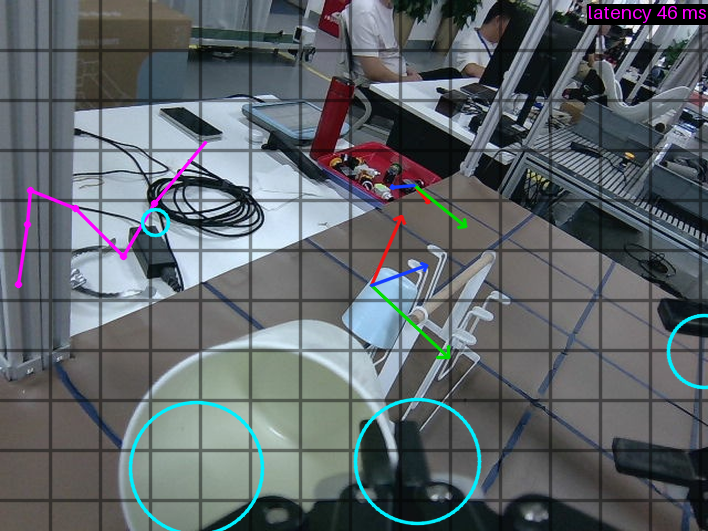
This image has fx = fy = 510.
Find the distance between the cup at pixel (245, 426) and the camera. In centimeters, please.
Somewhere near 20.8 cm.

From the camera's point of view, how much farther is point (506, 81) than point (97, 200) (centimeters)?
Depth difference is 33.9 cm.

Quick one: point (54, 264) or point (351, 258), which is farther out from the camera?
Point (351, 258) is more distant.

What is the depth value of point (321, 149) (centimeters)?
It's roughly 138.7 cm from the lens.

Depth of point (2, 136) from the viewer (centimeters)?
I'd estimate 38.7 cm.

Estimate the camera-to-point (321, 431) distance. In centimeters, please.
Roughly 21.7 cm from the viewpoint.

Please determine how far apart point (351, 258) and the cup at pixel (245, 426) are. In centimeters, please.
Around 73.4 cm.

